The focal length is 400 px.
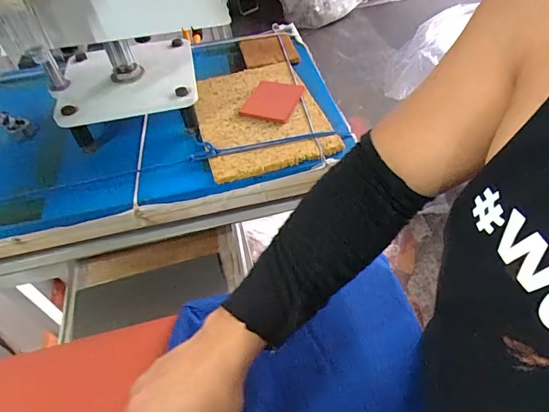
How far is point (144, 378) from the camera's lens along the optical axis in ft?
1.12

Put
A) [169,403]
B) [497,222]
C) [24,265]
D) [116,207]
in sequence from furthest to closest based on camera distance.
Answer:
[24,265] → [116,207] → [169,403] → [497,222]

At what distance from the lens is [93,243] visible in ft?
1.92

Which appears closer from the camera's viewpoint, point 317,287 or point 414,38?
point 317,287

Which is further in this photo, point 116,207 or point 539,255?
point 116,207

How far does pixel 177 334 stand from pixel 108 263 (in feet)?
0.83

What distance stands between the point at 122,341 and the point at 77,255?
187 mm

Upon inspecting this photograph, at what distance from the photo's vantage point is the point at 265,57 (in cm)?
73.1

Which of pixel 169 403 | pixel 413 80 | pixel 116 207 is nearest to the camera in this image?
pixel 169 403

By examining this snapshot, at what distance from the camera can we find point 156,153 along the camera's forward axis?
58.8cm

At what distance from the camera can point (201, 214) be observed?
0.58 m

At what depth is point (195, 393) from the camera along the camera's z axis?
1.054 feet

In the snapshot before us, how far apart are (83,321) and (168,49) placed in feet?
1.42

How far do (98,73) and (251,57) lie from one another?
0.850ft

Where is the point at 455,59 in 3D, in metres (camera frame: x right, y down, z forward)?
(0.125, -0.101, 0.263)

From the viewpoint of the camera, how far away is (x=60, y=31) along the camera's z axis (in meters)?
0.47

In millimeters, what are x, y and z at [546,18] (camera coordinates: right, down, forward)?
(139, -96, 191)

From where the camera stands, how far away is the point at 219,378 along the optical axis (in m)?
0.32

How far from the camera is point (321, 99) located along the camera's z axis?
2.129 feet

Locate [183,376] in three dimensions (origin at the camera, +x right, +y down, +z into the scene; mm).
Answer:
(-71, 135, 327)

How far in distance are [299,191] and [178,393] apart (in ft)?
1.08

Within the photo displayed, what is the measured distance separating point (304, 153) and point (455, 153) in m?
0.29

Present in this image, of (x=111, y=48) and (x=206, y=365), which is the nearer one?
(x=206, y=365)
